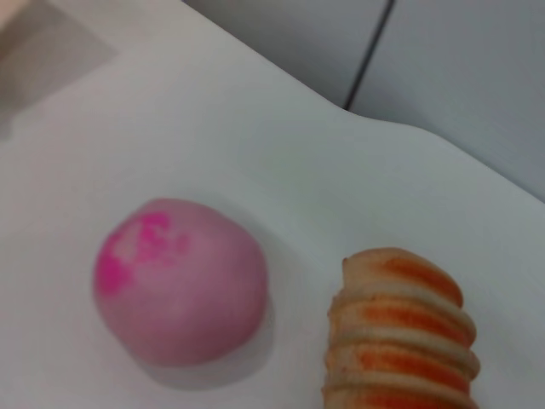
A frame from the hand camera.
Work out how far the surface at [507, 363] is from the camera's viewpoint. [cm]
About 24.6cm
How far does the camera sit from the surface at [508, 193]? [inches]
About 12.0in
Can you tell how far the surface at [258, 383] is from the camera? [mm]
About 227mm
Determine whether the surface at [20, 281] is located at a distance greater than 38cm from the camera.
No
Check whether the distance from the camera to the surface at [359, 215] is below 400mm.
Yes
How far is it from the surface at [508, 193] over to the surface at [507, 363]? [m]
About 0.105m
